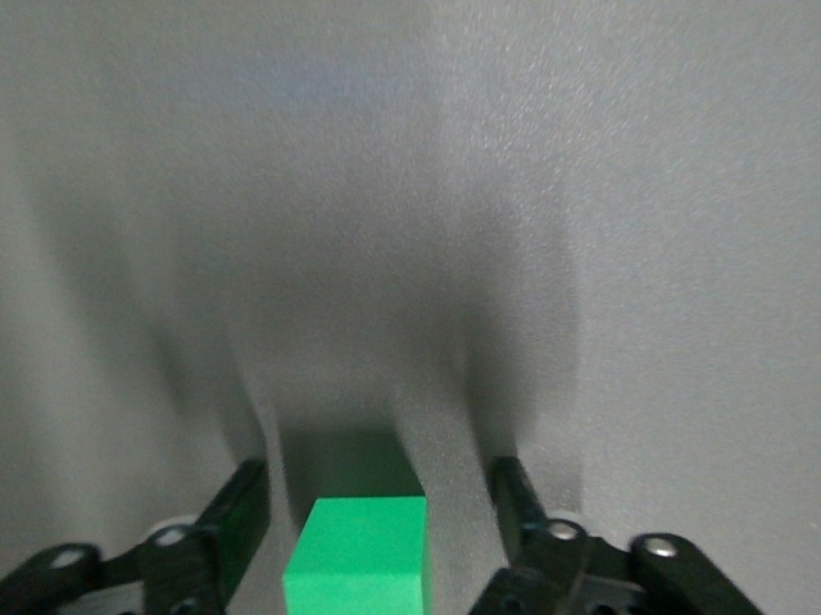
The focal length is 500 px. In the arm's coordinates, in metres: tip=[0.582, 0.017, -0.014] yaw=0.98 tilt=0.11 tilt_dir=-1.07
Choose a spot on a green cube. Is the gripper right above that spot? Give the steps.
Green cube: pixel (357, 555)
Going straight down, the gripper lands at: (383, 500)
Error right in the picture ≈ -0.002 m
Error up in the picture ≈ 0.007 m (measured parallel to the ground, though from here the point appears below the landing spot)
Picture right, in the arm's axes = (cos(yaw), sin(yaw)) = (cos(0.98), sin(0.98)) = (0.557, 0.830)
Picture up, in the arm's axes = (-sin(yaw), cos(yaw)) = (-0.830, 0.557)
Move = error right × picture right + error up × picture up = -0.002 × (0.557, 0.830) + 0.007 × (-0.830, 0.557) = (-0.007, 0.002) m
Goal = tip + move = (0.582, 0.017) + (-0.007, 0.002) = (0.575, 0.019) m
Distance to move = √((-0.007)² + 0.002²) = 0.007 m
Lined up (within 0.02 m)? 0.007 < 0.02, so yes
